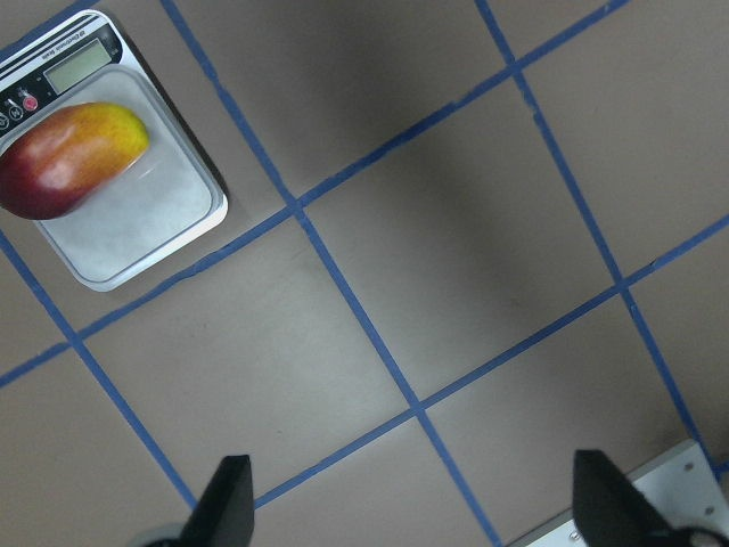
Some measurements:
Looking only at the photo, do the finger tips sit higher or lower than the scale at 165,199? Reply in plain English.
The finger tips are lower in the photo.
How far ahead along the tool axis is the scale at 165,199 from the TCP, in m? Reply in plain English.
About 0.298 m.
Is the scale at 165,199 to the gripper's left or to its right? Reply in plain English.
It's left for the scale at 165,199.
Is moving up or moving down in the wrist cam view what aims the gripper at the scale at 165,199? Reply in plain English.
Move the hand up.
